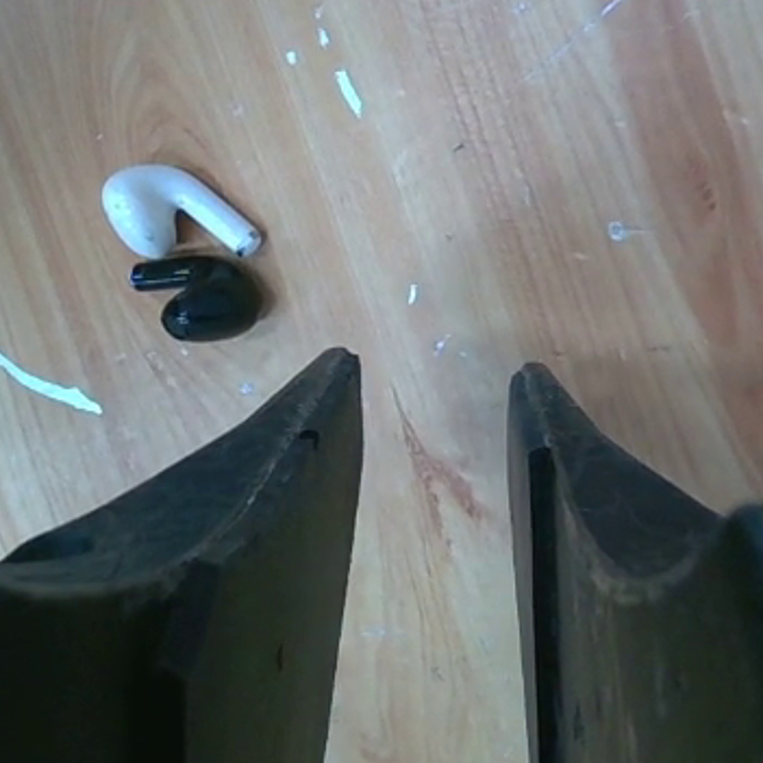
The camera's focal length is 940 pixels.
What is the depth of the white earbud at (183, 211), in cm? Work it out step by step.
Physical size ≈ 2.5 cm
Endpoints: (107, 211), (238, 211)
Size in the image = 238 - 107 = 131 px
Depth = focal length · physical size / size in the image = 940 · 2.5 / 131 = 17.9 cm
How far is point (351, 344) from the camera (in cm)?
18.0
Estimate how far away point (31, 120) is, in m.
0.199
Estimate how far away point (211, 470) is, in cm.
9.6
